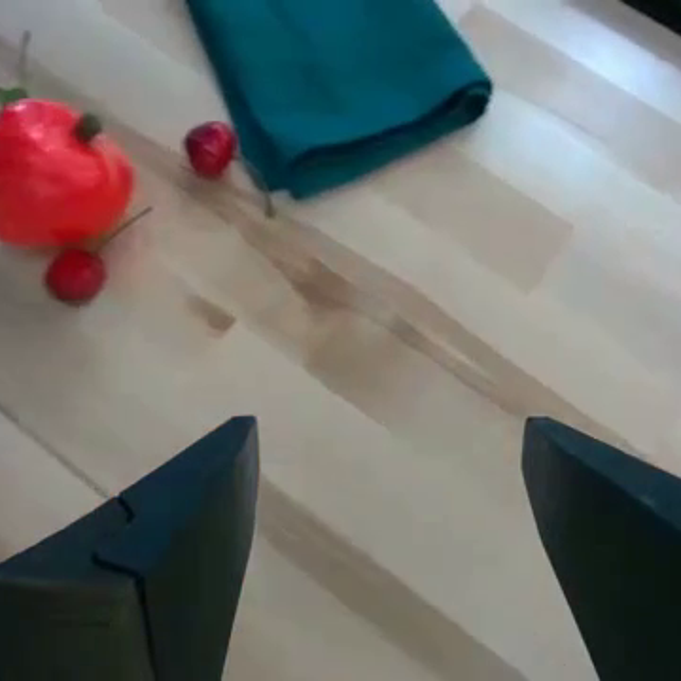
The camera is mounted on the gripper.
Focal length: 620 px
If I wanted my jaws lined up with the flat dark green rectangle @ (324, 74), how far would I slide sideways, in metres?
0.023 metres left
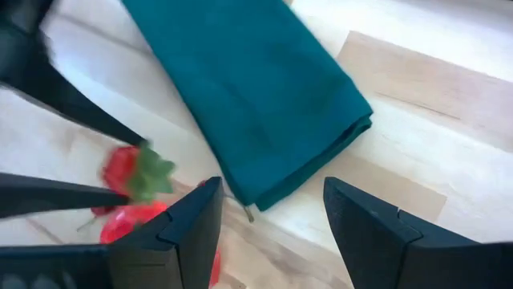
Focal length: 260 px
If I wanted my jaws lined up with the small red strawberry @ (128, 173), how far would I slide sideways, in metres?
0.083 metres left
